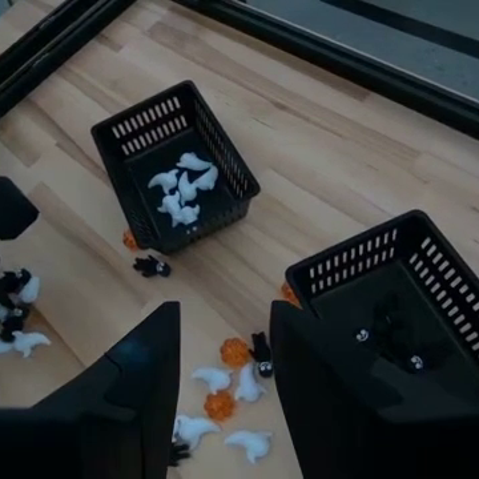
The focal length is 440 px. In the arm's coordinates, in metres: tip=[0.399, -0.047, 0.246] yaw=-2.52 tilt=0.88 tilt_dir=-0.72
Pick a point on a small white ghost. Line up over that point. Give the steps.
Small white ghost: at (254, 441)
Where the gripper would land: (287, 420)
Offset right in the image ≈ -0.024 m
Offset up in the image ≈ -0.015 m
Image right, in the arm's axes = (cos(yaw), sin(yaw)) = (cos(-2.52), sin(-2.52)) = (-0.813, -0.582)
Image up, in the arm's axes = (-sin(yaw), cos(yaw)) = (0.582, -0.813)
Move = offset right × image right + offset up × image up = -0.024 × (-0.813, -0.582) + (-0.015) × (0.582, -0.813) = (0.011, 0.026) m
Target = tip + move = (0.399, -0.047) + (0.011, 0.026) = (0.410, -0.021) m
Length of the move = √(0.011² + 0.026²) = 0.028 m
Lined up before moving (within 0.02 m)? 0.028 ≥ 0.02, so no
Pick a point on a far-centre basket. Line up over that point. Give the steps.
Far-centre basket: at (169, 127)
Where the gripper would land: (287, 420)
Offset right in the image ≈ -0.089 m
Offset up in the image ≈ 0.289 m
Image right, in the arm's axes = (cos(yaw), sin(yaw)) = (cos(-2.52), sin(-2.52)) = (-0.813, -0.582)
Image up, in the arm's axes = (-sin(yaw), cos(yaw)) = (0.582, -0.813)
Move = offset right × image right + offset up × image up = -0.089 × (-0.813, -0.582) + 0.289 × (0.582, -0.813) = (0.241, -0.183) m
Target = tip + move = (0.399, -0.047) + (0.241, -0.183) = (0.640, -0.230) m
Length of the move = √(0.241² + (-0.183)²) = 0.303 m
Lined up before moving (within 0.02 m)? 0.303 ≥ 0.02, so no
